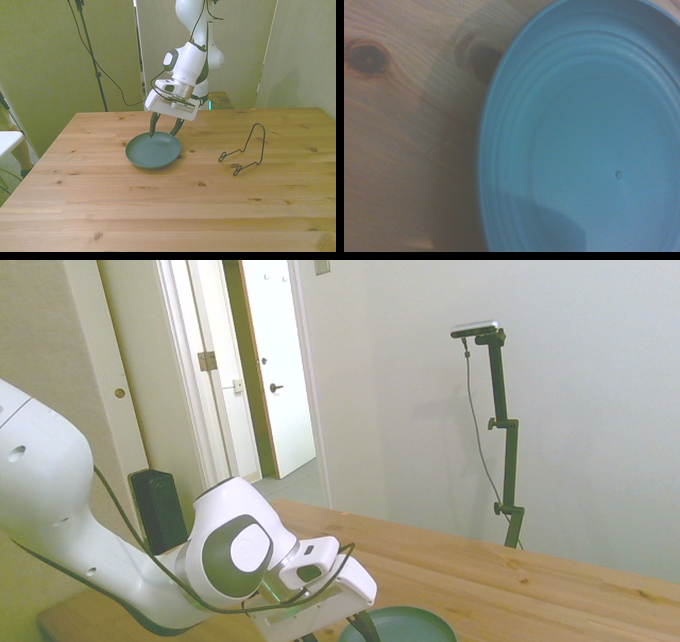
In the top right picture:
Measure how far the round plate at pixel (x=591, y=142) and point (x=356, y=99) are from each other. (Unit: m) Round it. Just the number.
0.12
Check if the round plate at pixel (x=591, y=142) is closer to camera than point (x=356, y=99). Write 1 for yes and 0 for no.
0
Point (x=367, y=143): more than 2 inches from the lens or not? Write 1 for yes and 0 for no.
1
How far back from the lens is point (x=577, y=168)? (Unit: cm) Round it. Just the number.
17
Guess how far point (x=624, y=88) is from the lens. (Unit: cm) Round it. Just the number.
19
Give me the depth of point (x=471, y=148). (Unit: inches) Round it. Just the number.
6
